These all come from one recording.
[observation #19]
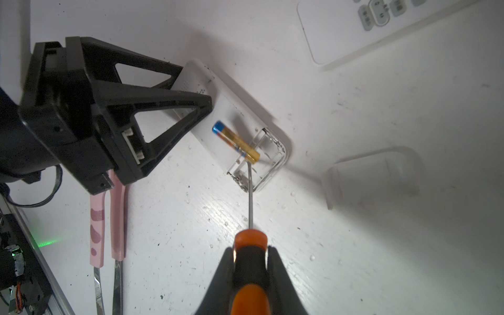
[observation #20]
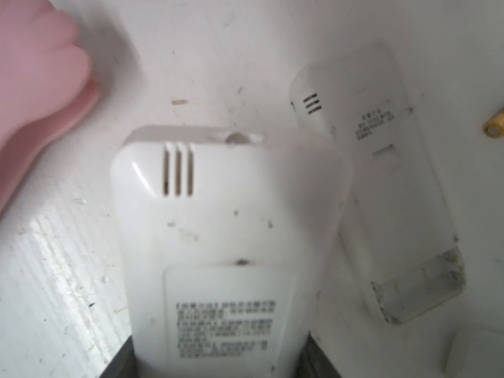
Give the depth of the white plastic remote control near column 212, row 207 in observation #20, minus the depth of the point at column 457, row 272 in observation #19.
-5.1 cm
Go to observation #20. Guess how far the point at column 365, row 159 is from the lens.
~13.6 cm
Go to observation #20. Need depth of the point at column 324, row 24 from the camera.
~15.0 cm
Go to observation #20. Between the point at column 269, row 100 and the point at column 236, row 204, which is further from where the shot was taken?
the point at column 269, row 100
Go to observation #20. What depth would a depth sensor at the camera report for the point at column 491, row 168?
~17.1 cm
